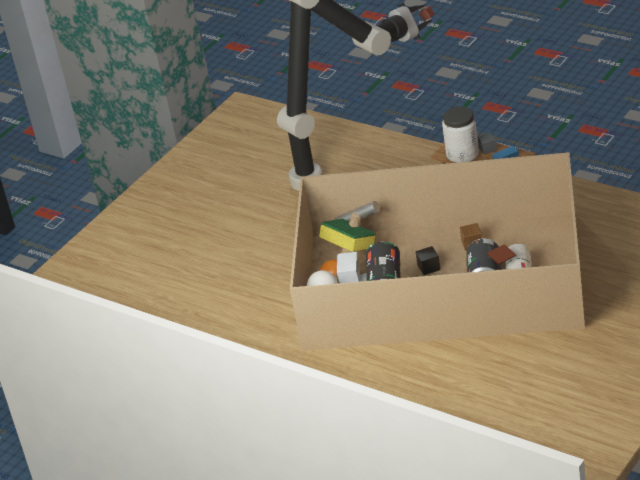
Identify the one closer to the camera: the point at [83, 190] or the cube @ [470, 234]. The cube @ [470, 234]
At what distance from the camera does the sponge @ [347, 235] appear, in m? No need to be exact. 4.2 m
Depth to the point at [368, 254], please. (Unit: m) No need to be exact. 4.1 m
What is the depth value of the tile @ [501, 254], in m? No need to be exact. 4.1 m
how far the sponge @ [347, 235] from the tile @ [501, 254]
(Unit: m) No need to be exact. 0.3 m
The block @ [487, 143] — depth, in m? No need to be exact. 4.4 m
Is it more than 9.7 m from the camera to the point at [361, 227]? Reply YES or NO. NO
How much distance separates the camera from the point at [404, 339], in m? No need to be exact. 4.1 m
